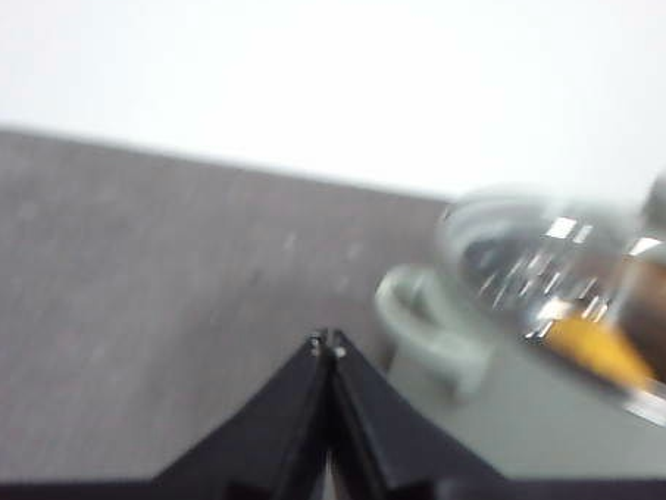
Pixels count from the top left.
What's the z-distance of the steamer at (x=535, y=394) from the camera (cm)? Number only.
28.4
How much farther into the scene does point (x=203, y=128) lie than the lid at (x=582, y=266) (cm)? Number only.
35.1
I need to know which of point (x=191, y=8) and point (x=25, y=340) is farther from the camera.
point (x=191, y=8)
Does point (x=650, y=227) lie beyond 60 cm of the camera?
No.
